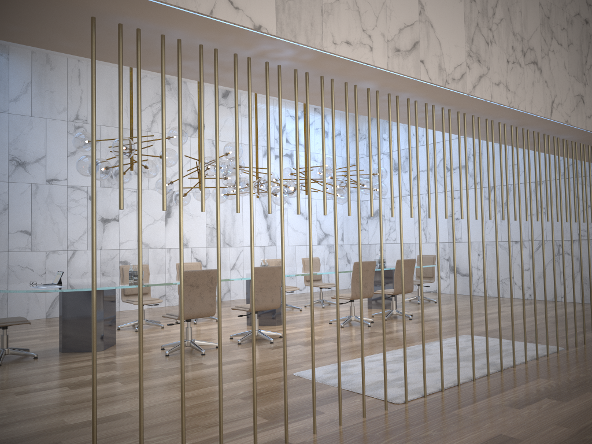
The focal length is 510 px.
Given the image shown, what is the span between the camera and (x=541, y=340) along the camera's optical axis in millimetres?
6471

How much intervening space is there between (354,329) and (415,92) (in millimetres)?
4246

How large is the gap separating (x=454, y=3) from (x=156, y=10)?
8.75ft

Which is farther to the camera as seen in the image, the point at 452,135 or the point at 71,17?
the point at 452,135

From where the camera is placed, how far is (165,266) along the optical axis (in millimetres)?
11047

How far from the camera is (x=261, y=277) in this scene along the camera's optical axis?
666cm

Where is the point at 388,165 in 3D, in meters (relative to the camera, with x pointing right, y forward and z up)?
(2.54, 14.02, 1.56)

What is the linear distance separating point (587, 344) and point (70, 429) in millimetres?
5661

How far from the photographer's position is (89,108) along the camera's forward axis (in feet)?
33.4

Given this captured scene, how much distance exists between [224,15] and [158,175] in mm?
8621

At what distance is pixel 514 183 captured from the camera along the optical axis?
17.3 feet

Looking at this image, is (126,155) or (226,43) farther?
(126,155)

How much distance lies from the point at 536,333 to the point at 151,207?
7989 millimetres

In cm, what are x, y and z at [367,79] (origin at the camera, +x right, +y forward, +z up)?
(54, 387, 108)

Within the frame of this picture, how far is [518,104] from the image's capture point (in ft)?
15.9

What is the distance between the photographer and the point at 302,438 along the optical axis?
3.35 meters

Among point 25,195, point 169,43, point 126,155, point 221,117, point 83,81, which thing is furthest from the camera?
point 221,117

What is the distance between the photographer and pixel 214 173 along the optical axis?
23.3ft

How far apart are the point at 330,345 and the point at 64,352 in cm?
328

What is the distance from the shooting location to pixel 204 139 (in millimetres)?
11827

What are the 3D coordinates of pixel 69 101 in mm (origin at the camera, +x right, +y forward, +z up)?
(-4402, 9946, 2338)

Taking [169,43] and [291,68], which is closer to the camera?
[169,43]

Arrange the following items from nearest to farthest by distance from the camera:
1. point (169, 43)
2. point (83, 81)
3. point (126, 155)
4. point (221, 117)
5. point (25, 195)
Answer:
point (169, 43)
point (126, 155)
point (25, 195)
point (83, 81)
point (221, 117)
